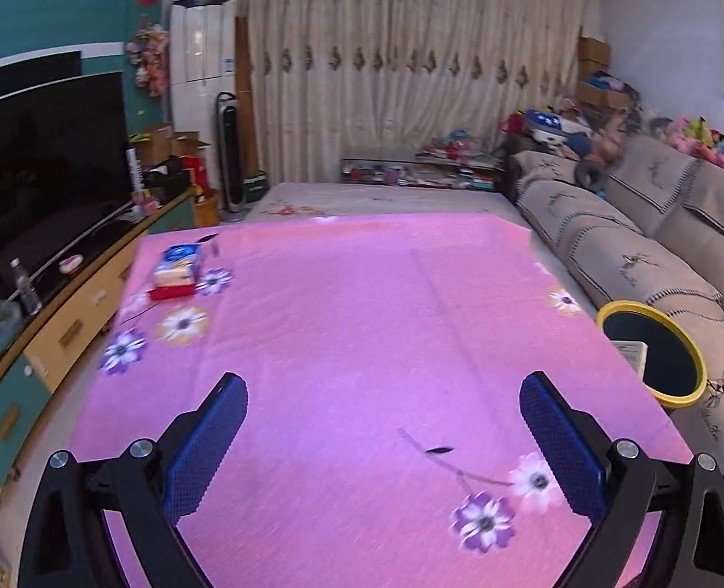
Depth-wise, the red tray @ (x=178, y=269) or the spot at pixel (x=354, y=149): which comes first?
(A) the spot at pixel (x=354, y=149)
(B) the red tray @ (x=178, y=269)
B
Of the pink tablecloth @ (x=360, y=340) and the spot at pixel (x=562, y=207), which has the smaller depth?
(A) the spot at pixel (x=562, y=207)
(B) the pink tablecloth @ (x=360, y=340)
B
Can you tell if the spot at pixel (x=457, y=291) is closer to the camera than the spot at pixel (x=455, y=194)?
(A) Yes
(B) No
A
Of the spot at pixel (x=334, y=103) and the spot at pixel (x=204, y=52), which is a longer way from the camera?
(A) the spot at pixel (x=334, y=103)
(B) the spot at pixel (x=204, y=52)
A
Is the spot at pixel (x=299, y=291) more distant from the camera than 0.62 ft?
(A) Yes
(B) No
A
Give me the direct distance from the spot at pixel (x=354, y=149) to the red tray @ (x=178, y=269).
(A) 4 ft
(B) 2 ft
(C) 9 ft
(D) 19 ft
C
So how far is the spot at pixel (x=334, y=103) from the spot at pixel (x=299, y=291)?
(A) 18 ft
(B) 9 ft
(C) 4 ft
B
